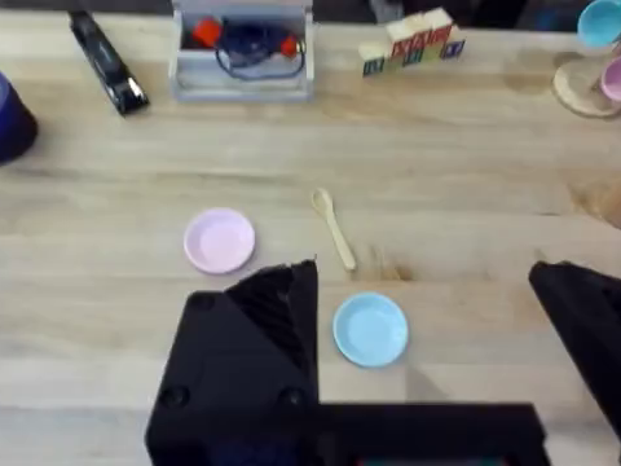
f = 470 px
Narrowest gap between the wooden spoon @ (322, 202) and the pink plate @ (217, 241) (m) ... 0.08 m
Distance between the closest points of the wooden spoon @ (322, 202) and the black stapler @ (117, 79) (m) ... 0.25 m
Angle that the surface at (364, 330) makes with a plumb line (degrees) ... 88°
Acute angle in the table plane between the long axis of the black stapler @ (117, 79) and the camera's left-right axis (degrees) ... 54°
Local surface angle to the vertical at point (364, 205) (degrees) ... 90°
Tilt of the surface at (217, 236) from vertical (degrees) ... 89°
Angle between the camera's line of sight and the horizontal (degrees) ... 64°
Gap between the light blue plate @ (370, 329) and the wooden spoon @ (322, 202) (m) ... 0.03 m
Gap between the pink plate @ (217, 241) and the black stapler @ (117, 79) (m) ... 0.18 m
